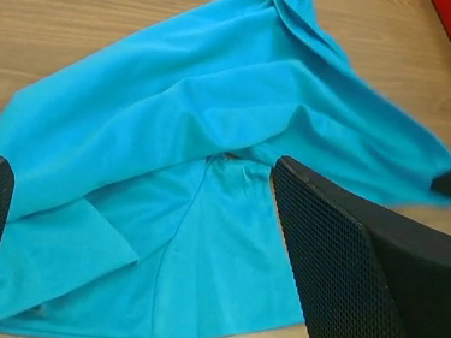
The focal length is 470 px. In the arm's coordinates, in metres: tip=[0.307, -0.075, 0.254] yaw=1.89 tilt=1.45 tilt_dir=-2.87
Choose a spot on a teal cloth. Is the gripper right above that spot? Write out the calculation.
Teal cloth: pixel (141, 241)
Where the gripper would land: (49, 295)
Offset right in the picture ≈ 0.072 m
Offset up in the picture ≈ 0.051 m
Picture right, in the arm's axes = (cos(yaw), sin(yaw)) = (cos(1.89), sin(1.89)) = (-0.314, 0.949)
Picture up, in the arm's axes = (-sin(yaw), cos(yaw)) = (-0.949, -0.314)
Move = offset right × picture right + offset up × picture up = 0.072 × (-0.314, 0.949) + 0.051 × (-0.949, -0.314) = (-0.071, 0.052) m
Target = tip + move = (0.307, -0.075) + (-0.071, 0.052) = (0.236, -0.023) m
Length of the move = √((-0.071)² + 0.052²) = 0.088 m
Lined up (within 0.02 m)? 0.088 ≥ 0.02, so no
